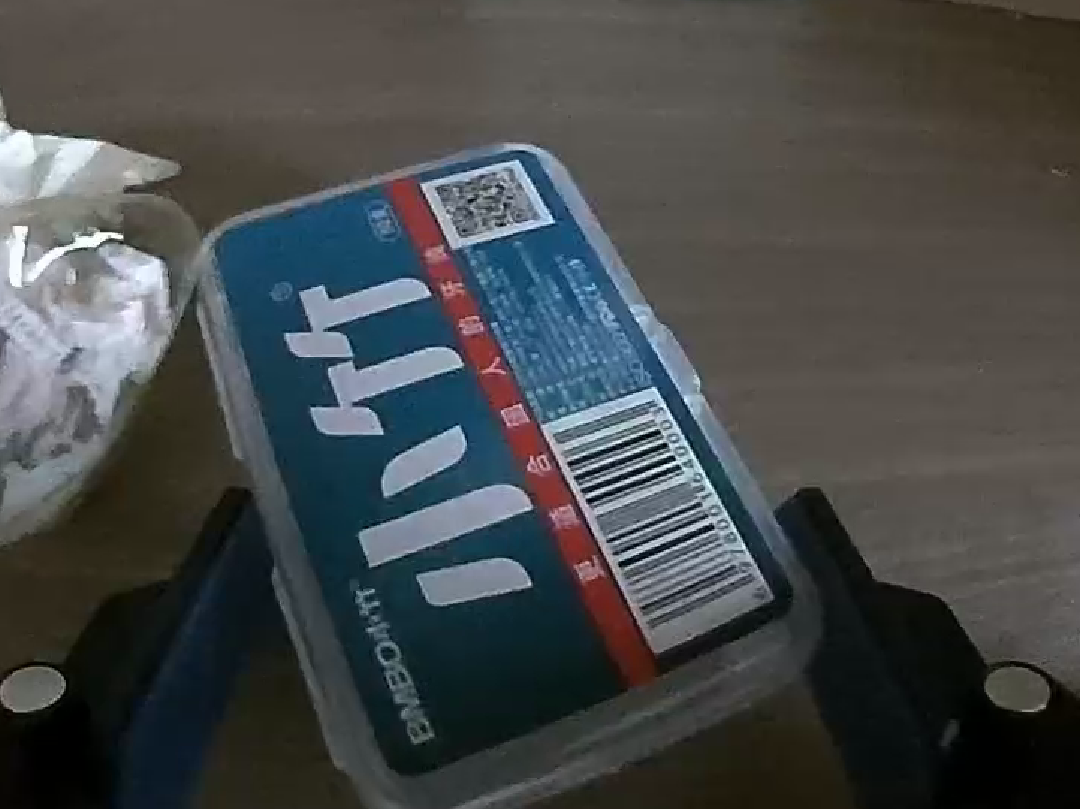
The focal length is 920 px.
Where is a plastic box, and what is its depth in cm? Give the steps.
Pixel: (500, 470)
Endpoints: (273, 548), (707, 404)
Apparent span = sqrt((707 - 273)^2 + (548 - 404)^2) = 457 px
Real span: about 5.3 cm
Depth = focal length * real span / apparent span = 920 * 5.3 / 457 = 10.7 cm
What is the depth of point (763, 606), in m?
0.094
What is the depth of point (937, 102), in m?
0.194
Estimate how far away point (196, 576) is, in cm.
9.3
